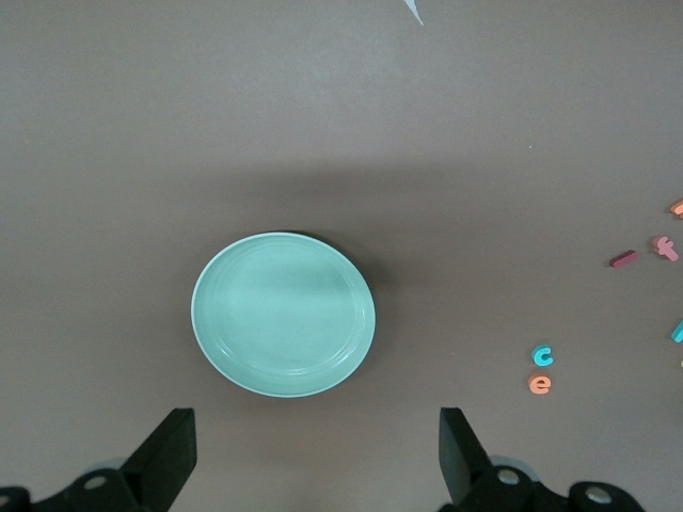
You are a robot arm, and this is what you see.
Q: What is the distance between the camera and the green plate at pixel (283,314)? Measure in millimetres. Return JSON.
A: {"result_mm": 468}
Q: How far do I need to slide sideways to line up with the green plate at pixel (283,314)? Measure in millimetres. Return JSON. Positive means left.
A: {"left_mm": 60}
